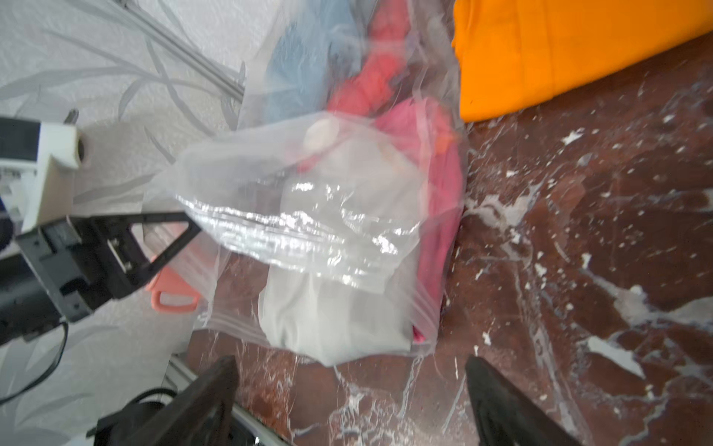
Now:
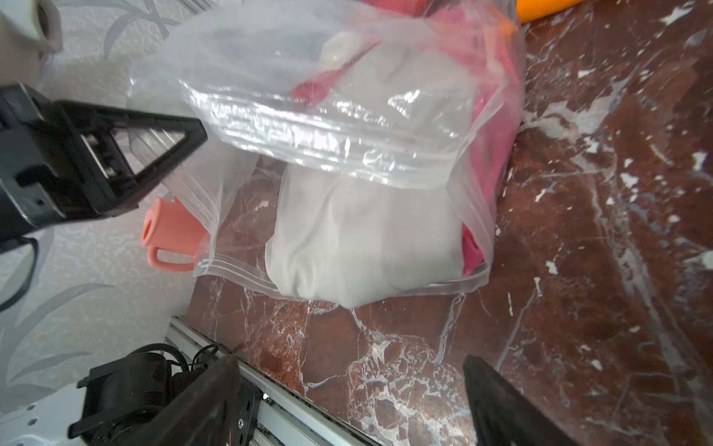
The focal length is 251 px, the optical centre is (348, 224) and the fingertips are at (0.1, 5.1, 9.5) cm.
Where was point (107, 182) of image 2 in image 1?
[126, 276]
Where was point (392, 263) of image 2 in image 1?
[357, 333]
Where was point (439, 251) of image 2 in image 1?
[393, 328]
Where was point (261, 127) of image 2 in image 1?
[247, 238]
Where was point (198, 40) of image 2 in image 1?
[200, 168]
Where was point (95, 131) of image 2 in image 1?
[118, 234]
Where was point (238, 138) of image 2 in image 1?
[230, 242]
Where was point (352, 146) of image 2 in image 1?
[317, 255]
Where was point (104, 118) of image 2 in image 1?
[125, 223]
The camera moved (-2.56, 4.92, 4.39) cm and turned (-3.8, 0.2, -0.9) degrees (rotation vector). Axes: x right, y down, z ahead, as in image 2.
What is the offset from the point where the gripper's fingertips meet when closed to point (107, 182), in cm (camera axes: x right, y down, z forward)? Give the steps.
In image 1: (126, 276)
Lens distortion: small, but non-square pixels can throw off triangulation
Estimated depth ≈ 16.4 cm
Right of the camera ≈ -15.7 cm
Down from the camera ≈ -2.6 cm
Offset = (right, down, depth) − fingertips = (-15.7, -2.6, 16.4) − (0.1, 5.1, 9.5) = (-15.8, -7.7, 6.9) cm
Is that point where the fingertips would close? no
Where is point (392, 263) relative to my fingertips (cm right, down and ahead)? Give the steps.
In image 1: (357, 333)
Lens distortion: small, but non-square pixels can throw off triangulation
Estimated depth ≈ 18.1 cm
Right of the camera = (x − centre x) × depth ÷ focal length = (392 − 348) × 18.1 ÷ 251 = 3.2 cm
Down from the camera = (y − centre y) × depth ÷ focal length = (263 − 224) × 18.1 ÷ 251 = 2.8 cm
Offset = (right, down, depth) − fingertips = (3.2, 2.8, 18.1) − (0.1, 5.1, 9.5) = (3.1, -2.3, 8.6) cm
Is that point where the fingertips would close? no
